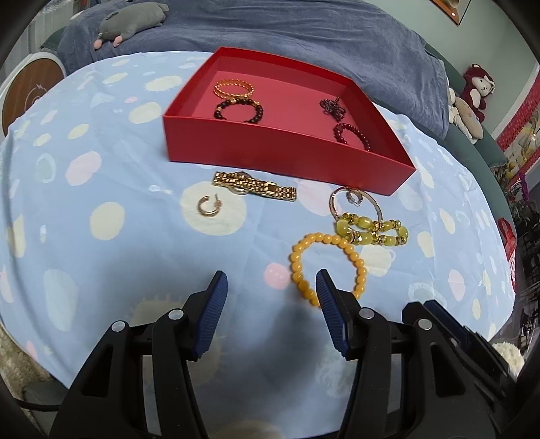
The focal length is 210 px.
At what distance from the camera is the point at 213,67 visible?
246 millimetres

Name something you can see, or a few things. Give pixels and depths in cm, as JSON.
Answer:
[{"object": "cloth", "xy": [135, 257], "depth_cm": 12.0}]

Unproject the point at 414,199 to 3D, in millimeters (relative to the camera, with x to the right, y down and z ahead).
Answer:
(190, -27, 226)

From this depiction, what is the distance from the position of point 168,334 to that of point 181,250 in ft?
0.250

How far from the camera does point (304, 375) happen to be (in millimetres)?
107

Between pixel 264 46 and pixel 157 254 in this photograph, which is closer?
pixel 157 254

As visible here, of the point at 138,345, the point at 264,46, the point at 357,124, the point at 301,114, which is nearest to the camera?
the point at 138,345

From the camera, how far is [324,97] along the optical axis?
1.028ft

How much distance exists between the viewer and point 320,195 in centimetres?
18.9

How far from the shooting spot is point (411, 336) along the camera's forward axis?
2.38 inches

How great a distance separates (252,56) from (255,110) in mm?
136

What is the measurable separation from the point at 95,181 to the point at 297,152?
184 mm

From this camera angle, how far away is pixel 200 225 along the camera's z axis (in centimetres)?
14.5

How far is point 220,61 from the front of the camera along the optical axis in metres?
0.268

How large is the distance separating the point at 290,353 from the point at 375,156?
17.2 centimetres

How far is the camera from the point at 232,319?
0.118 metres

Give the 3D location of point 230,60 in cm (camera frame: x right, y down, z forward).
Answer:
(-6.7, -26.6, 26.9)

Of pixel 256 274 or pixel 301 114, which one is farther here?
pixel 301 114
